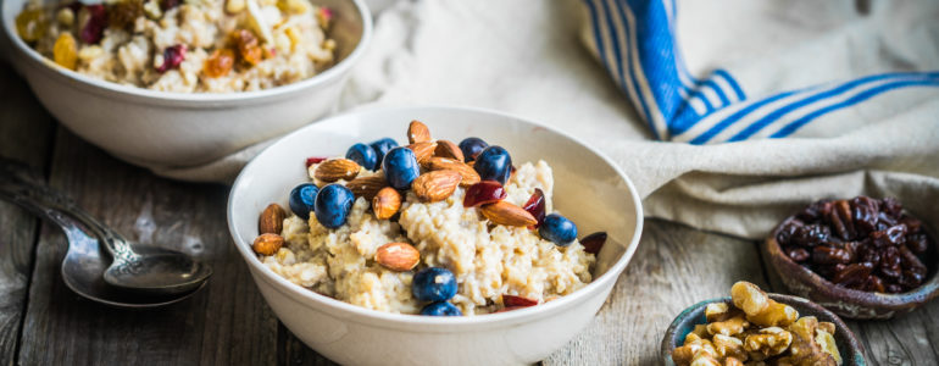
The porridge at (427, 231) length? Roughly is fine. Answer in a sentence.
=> That's around 0.13 metres.
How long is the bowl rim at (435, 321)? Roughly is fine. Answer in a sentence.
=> It comes to about 0.14 metres.
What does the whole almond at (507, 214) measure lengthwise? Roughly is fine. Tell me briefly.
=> Best guess, 0.02 metres.
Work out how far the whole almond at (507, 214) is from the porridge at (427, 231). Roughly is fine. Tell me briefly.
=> Roughly 0.03 metres in a straight line.
